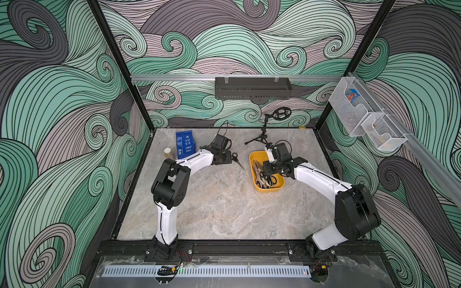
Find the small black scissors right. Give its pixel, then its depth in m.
(236, 159), 1.061 m
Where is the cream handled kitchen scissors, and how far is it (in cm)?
(257, 171), 98.9 cm
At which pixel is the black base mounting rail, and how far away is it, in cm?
(110, 251), 75.8 cm
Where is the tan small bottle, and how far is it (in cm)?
(167, 151), 97.5 cm
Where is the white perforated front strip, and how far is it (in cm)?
(110, 271), 70.8 cm
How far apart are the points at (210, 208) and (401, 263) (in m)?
0.80
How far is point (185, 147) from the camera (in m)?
1.08
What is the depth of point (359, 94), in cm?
83.9
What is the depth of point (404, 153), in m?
0.67
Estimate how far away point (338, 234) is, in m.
0.52
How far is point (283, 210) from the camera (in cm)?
86.6
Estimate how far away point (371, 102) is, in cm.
78.0
